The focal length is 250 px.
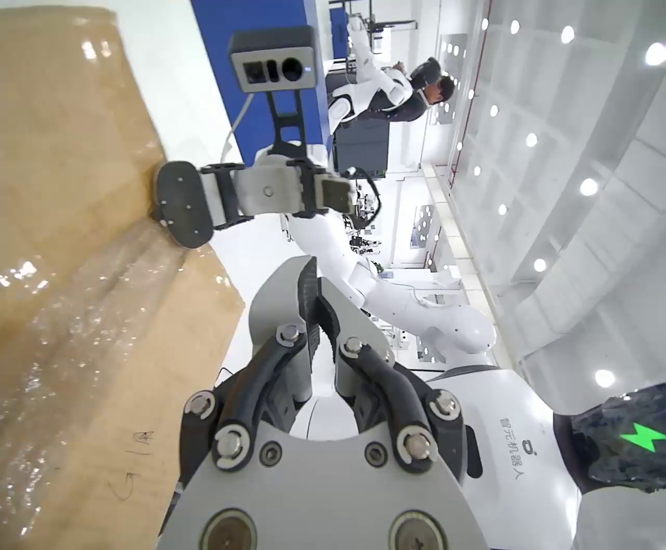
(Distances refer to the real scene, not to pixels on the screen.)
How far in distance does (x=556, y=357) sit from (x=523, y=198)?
3.52m

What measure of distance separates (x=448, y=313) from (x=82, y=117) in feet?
1.97

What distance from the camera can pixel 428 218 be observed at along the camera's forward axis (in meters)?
7.51

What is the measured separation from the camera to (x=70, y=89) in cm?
9.8

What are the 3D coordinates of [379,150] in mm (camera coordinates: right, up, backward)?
(1303, 3073, -5778)

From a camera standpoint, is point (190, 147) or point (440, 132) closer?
point (190, 147)

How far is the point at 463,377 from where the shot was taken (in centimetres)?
43.9

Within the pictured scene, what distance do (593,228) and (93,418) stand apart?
241.82 inches

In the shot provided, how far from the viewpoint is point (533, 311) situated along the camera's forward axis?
207.36 inches

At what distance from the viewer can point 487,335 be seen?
0.51 meters

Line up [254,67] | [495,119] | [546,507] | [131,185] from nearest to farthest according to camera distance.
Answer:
1. [131,185]
2. [254,67]
3. [546,507]
4. [495,119]

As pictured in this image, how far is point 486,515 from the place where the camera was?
307 mm

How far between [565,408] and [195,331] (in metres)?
6.48

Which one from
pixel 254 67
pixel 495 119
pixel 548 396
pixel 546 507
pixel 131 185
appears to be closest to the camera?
pixel 131 185

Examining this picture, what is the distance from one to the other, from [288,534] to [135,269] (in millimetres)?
149

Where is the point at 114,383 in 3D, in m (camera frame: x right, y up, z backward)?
(-0.110, -0.053, -0.125)

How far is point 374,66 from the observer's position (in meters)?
1.74

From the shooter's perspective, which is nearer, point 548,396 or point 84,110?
point 84,110

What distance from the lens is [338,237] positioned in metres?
0.47

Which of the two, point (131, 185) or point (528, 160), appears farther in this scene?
point (528, 160)

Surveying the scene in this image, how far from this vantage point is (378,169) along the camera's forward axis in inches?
244.10

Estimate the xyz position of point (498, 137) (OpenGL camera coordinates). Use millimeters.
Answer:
(4347, 3612, -5960)

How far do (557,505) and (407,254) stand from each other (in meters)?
7.91
